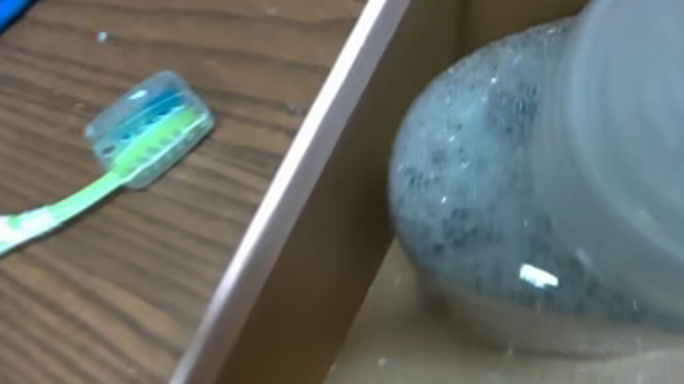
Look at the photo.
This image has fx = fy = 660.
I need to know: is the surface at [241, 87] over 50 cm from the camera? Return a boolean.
False

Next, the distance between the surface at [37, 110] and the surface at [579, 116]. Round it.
20 cm or so.

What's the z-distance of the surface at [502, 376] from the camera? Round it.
About 18 cm from the camera.

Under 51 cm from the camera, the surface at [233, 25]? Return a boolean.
True

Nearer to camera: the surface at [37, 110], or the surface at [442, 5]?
It's the surface at [442, 5].

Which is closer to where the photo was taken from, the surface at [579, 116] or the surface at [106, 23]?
The surface at [579, 116] is closer.

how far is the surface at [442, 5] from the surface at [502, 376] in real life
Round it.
~11 cm

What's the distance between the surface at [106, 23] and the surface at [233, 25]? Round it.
Close to 5 cm.

